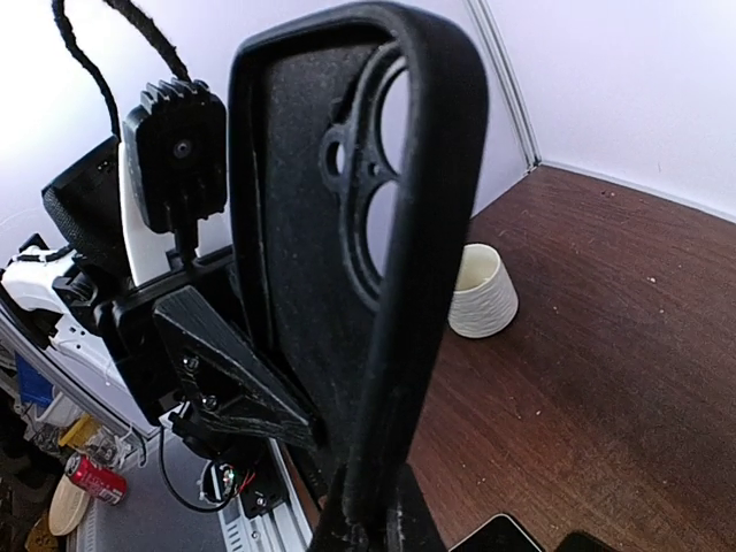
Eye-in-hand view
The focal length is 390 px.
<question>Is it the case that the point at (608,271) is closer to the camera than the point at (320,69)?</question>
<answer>no</answer>
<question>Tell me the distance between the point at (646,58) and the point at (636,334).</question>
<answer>Just about 39.6 cm.</answer>
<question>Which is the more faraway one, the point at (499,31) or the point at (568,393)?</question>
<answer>The point at (499,31) is the more distant one.</answer>
